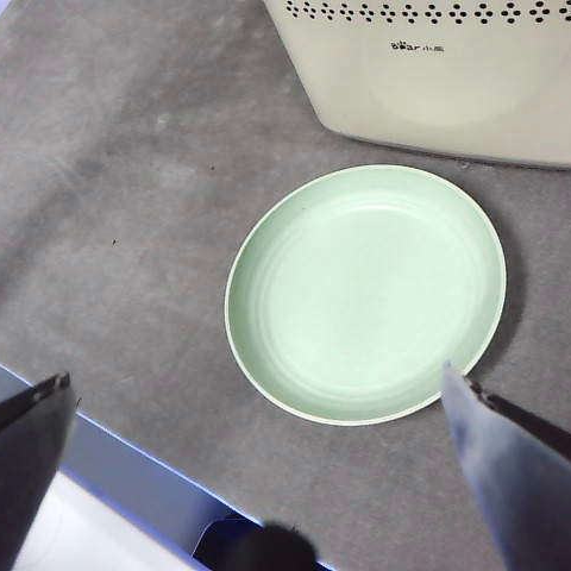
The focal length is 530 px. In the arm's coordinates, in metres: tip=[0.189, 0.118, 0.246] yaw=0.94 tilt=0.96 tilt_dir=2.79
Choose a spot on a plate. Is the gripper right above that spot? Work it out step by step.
Plate: at (366, 294)
Going straight down, the gripper lands at: (402, 515)
Offset right in the image ≈ -0.005 m
Offset up in the image ≈ 0.145 m
Image right, in the arm's axes = (cos(yaw), sin(yaw)) = (cos(0.94), sin(0.94)) = (0.590, 0.808)
Image up, in the arm's axes = (-sin(yaw), cos(yaw)) = (-0.808, 0.590)
Move = offset right * image right + offset up * image up = -0.005 * (0.590, 0.808) + 0.145 * (-0.808, 0.590) = (-0.120, 0.082) m
New position = tip + move = (0.189, 0.118) + (-0.120, 0.082) = (0.069, 0.200) m
Length of the move = sqrt((-0.120)^2 + 0.082^2) = 0.145 m
Lined up (within 0.02 m)? 0.145 >= 0.02, so no
